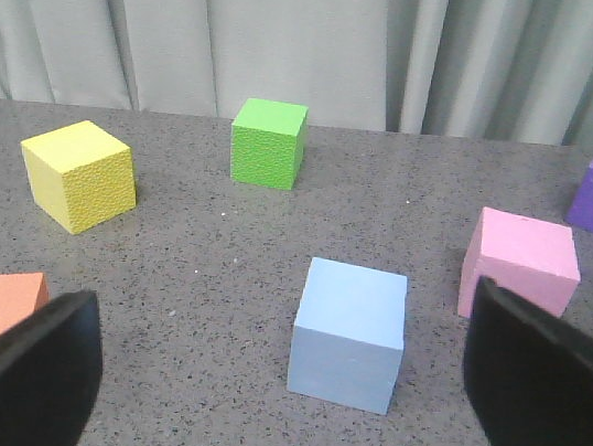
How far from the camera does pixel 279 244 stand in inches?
17.78

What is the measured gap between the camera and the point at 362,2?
0.539 metres

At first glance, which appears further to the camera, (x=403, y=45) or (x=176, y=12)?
(x=403, y=45)

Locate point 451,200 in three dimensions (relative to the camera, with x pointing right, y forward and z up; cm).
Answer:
(14.9, 52.6, 2.2)

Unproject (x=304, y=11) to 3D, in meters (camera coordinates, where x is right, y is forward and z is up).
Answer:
(0.009, 0.551, 0.218)

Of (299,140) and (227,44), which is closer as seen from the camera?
(299,140)

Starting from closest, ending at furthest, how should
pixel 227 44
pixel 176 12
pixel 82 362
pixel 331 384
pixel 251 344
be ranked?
pixel 82 362 < pixel 331 384 < pixel 251 344 < pixel 176 12 < pixel 227 44

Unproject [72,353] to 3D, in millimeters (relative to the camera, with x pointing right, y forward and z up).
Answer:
(-36, 87, -21)

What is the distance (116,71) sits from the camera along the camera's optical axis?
58.3 centimetres

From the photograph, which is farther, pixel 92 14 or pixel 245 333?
pixel 92 14

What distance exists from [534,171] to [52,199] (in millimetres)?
475

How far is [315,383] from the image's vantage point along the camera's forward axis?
1.084ft

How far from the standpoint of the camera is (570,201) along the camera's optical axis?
541mm

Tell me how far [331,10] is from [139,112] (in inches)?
9.55

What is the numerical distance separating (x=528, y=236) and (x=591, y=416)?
34.0cm

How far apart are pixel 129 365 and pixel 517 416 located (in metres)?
0.299

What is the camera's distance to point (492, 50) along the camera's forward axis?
1.913 ft

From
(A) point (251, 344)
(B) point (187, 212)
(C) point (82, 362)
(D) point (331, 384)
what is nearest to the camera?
(C) point (82, 362)

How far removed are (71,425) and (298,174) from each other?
0.460m

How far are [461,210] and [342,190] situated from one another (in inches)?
4.44

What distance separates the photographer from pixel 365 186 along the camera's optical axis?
533mm

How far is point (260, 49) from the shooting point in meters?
0.579

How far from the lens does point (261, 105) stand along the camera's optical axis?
20.36 inches
